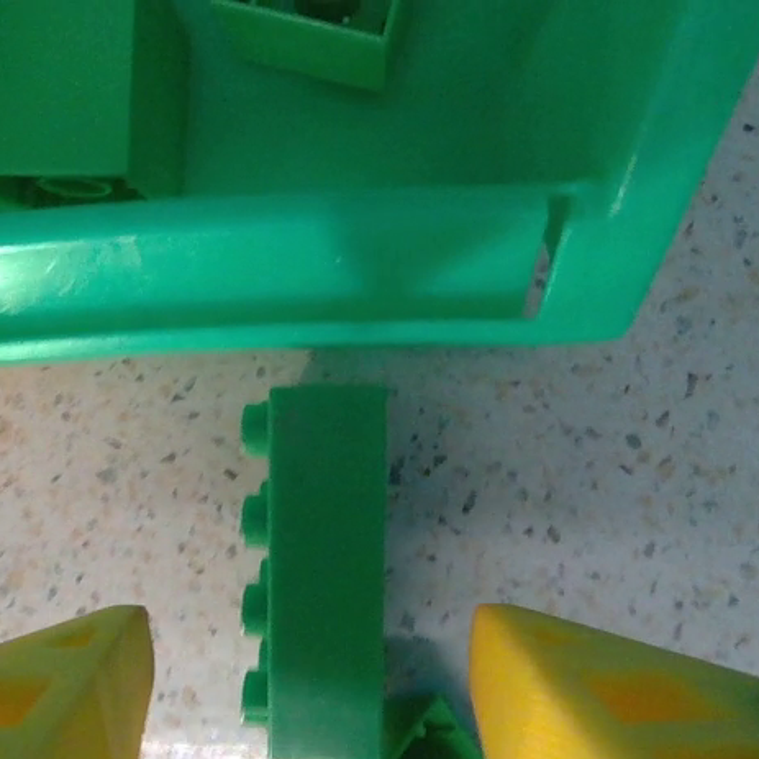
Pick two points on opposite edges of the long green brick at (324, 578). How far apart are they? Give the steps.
Physical size ≈ 2.2 cm
Endpoints: (258, 578), (384, 578)
Size in pixels = 384 - 258 = 126 px
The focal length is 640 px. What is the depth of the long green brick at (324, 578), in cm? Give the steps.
Depth = focal length * physical size / size in pixels = 640 * 2.2 / 126 = 11.2 cm
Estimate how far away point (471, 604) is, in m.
0.133
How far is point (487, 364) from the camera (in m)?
0.131
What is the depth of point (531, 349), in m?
0.130
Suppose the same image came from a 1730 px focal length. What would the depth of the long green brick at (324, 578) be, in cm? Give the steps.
Depth = focal length * physical size / size in pixels = 1730 * 2.2 / 126 = 30.2 cm
